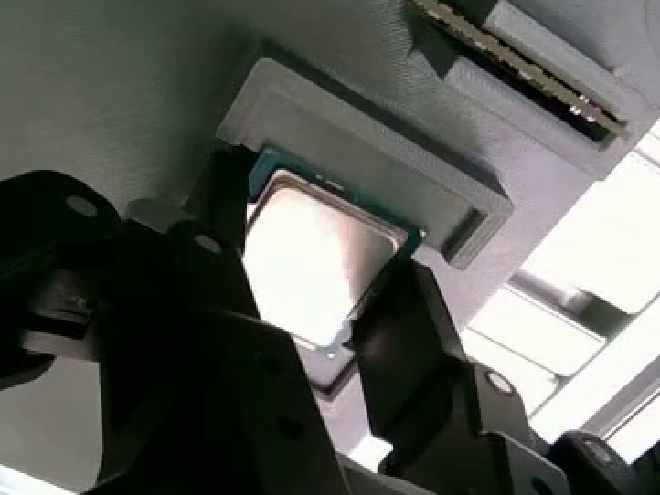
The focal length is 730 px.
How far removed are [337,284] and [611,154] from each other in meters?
0.056

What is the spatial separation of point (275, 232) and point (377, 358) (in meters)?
0.033

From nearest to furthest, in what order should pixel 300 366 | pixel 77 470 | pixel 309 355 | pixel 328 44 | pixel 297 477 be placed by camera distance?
pixel 297 477
pixel 300 366
pixel 328 44
pixel 309 355
pixel 77 470

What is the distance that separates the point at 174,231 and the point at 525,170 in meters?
0.078

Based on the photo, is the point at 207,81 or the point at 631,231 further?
the point at 631,231

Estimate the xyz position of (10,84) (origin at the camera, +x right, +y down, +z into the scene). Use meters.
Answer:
(-0.063, -0.032, 0.139)

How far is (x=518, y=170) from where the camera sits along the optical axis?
0.507 ft

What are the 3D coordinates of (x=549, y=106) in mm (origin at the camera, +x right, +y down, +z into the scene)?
(36, -23, 125)

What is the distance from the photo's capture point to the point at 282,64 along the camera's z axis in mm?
130

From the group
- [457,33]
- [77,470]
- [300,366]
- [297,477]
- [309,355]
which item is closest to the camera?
[297,477]

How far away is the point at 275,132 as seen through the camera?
13.7 centimetres

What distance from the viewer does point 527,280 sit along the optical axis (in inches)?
7.05

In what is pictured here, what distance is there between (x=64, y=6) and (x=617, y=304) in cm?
14.2

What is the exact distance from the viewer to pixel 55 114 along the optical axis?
143 millimetres

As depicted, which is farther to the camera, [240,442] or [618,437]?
[618,437]

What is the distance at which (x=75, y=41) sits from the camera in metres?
0.136

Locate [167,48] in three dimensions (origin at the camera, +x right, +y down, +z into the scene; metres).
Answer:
(-0.031, -0.038, 0.138)

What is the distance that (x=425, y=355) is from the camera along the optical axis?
0.435ft

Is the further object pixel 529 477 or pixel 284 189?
pixel 284 189

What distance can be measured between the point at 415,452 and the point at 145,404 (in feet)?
0.160

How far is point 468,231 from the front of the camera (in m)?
0.150

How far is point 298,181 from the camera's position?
0.458 ft

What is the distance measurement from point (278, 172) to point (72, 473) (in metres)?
0.115
